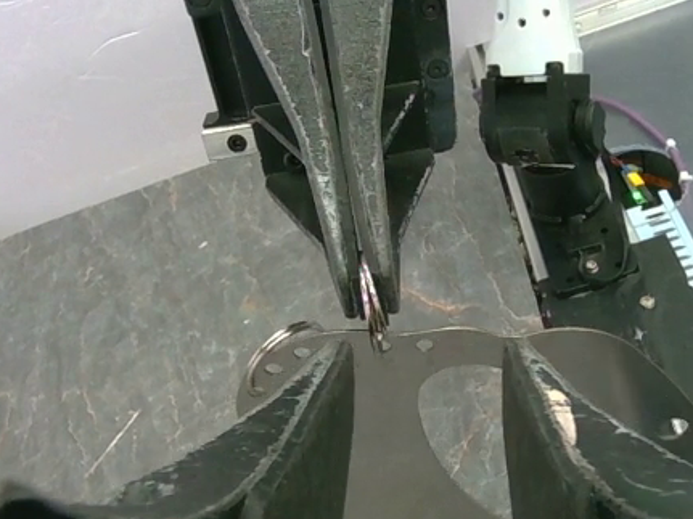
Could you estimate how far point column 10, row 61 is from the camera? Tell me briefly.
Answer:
The estimated depth of point column 10, row 61 from the camera is 32.8 in.
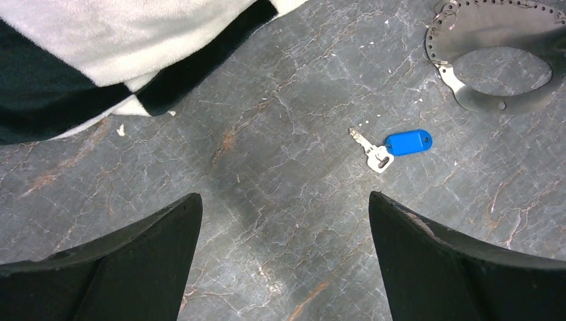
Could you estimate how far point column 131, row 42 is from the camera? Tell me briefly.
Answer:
The estimated depth of point column 131, row 42 from the camera is 7.4 in.
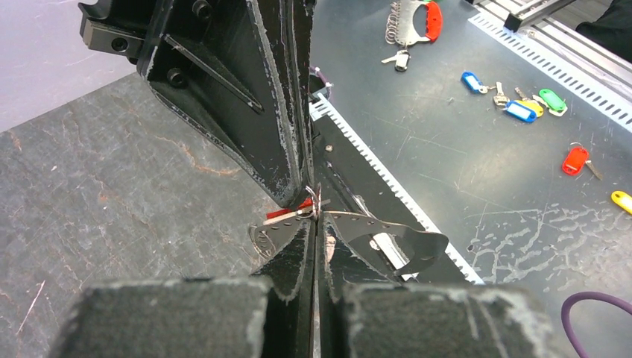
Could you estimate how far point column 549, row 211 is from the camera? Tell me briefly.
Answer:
The estimated depth of point column 549, row 211 from the camera is 16.9 in.
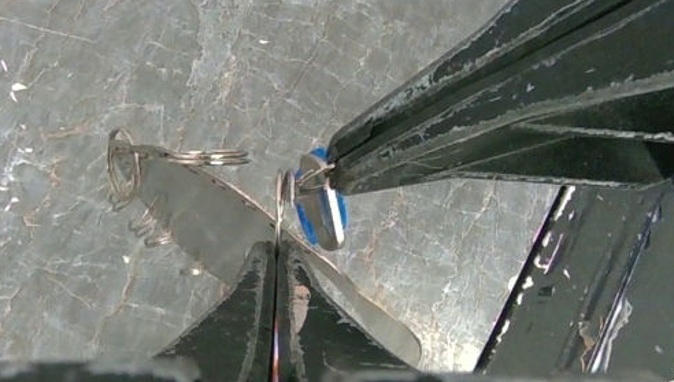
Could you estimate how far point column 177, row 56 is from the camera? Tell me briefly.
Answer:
The estimated depth of point column 177, row 56 from the camera is 14.9 in.
